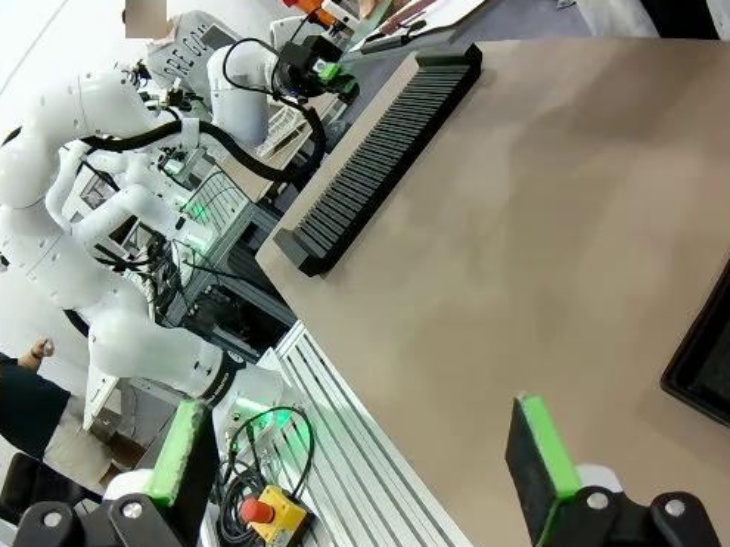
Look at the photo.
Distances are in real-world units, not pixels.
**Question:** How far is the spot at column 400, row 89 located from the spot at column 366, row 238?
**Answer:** 395mm

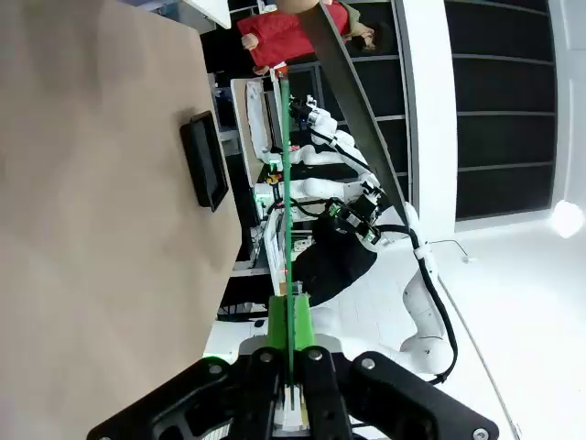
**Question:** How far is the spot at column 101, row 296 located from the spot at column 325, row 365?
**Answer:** 299mm

